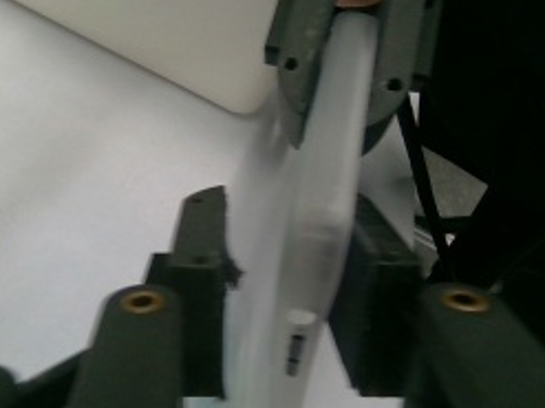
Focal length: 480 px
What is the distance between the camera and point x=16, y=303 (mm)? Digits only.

197

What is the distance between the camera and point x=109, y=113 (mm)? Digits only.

293

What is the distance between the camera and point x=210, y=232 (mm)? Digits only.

92

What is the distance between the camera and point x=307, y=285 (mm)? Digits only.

86

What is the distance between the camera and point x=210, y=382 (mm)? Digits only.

81

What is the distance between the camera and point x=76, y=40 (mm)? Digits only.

320

